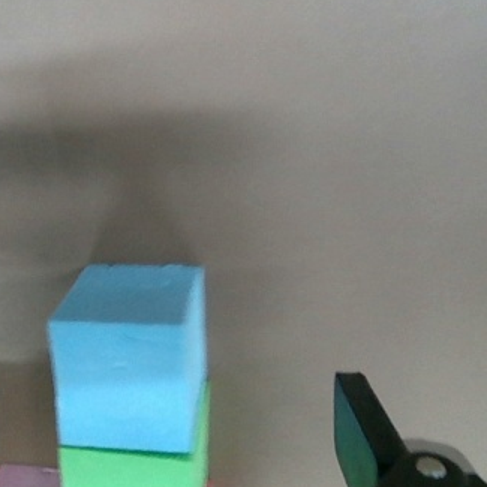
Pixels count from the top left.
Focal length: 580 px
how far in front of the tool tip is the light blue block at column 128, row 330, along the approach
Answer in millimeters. 63
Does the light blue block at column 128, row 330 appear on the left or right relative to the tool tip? left
